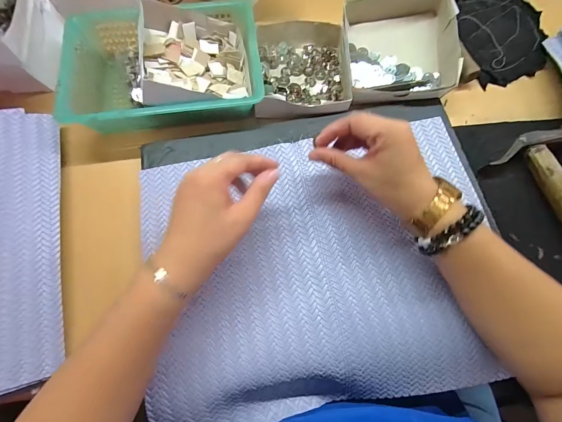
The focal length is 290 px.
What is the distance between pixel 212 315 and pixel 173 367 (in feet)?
0.20

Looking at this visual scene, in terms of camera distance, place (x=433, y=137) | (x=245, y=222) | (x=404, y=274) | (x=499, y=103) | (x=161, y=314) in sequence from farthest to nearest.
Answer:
(x=499, y=103) → (x=433, y=137) → (x=404, y=274) → (x=245, y=222) → (x=161, y=314)

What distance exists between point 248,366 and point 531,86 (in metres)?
0.54

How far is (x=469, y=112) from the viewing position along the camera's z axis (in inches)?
16.24

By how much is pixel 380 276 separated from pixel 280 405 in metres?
0.17

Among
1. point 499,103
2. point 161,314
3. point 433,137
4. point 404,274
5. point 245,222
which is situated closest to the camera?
point 161,314

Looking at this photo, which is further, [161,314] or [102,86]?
[102,86]

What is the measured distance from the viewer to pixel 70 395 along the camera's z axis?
0.20m

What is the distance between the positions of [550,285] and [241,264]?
0.921ft

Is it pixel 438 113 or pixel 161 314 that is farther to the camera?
pixel 438 113

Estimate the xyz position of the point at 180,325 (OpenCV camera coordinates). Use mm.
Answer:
(-103, 118, 296)

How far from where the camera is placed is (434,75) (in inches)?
15.90

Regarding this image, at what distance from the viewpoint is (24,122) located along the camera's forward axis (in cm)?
36.1

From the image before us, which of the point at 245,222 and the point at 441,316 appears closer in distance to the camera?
the point at 245,222

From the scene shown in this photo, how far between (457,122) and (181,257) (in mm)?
409

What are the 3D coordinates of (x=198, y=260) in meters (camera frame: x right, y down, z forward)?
(-0.068, 0.041, 0.238)

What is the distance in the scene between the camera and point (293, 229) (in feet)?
1.09

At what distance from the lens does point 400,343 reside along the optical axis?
0.29 meters

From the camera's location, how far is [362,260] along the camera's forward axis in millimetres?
322

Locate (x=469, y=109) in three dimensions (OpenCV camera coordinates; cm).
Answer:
(27.1, -14.7, 41.5)

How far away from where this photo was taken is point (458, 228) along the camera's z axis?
10.09 inches

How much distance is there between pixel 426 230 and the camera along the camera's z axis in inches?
10.69

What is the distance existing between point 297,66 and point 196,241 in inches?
12.81
